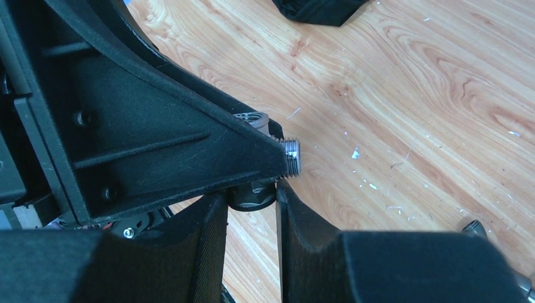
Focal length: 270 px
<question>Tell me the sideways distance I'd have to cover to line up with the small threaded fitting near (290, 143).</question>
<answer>Right: 1.7 cm.</answer>
